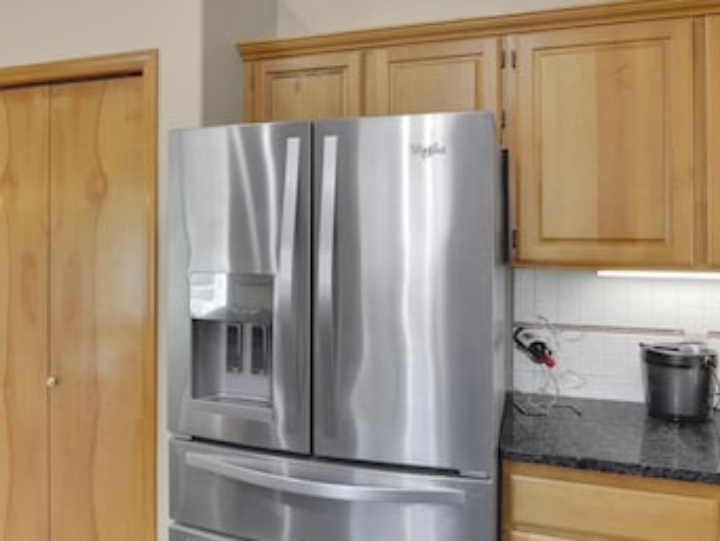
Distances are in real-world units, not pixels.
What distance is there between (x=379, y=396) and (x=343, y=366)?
0.12 metres

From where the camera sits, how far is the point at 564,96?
210 centimetres

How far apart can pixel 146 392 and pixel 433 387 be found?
3.51 ft

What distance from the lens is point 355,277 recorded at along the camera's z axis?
1.77 metres

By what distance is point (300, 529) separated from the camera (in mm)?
1849

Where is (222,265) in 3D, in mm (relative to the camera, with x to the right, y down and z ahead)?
(-406, -18, 1869)

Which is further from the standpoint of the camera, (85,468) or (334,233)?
(85,468)

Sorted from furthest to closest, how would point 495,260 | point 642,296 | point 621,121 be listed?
1. point 642,296
2. point 621,121
3. point 495,260

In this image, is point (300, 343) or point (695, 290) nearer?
point (300, 343)

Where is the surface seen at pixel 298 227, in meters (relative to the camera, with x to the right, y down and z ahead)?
(-0.18, -0.12, 1.80)

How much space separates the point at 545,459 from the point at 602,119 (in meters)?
1.04

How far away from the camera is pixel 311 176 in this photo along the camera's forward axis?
179 centimetres

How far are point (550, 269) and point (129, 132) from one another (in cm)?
160

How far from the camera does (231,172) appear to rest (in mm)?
1845

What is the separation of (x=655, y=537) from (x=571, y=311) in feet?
2.88

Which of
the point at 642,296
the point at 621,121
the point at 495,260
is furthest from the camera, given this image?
the point at 642,296

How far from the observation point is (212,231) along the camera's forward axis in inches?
73.8

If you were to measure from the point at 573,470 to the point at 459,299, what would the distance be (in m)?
0.57

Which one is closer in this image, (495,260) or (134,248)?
(495,260)

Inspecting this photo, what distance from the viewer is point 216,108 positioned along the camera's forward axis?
88.2 inches

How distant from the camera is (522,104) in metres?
2.14

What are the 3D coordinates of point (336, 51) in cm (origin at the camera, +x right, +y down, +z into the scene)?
(-9, -79, 230)

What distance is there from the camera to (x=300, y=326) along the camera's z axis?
1806 millimetres
